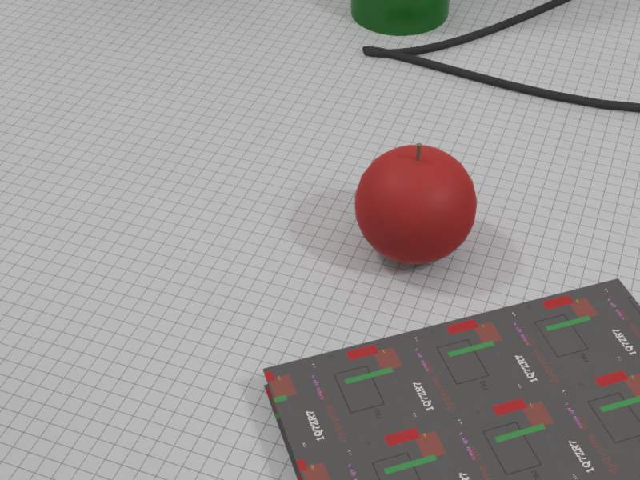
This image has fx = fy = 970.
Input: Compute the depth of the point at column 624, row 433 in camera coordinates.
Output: roughly 43.8 cm
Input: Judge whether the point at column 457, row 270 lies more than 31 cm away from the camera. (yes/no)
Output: yes
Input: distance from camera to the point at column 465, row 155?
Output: roughly 61.5 cm
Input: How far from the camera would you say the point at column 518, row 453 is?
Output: roughly 43.1 cm
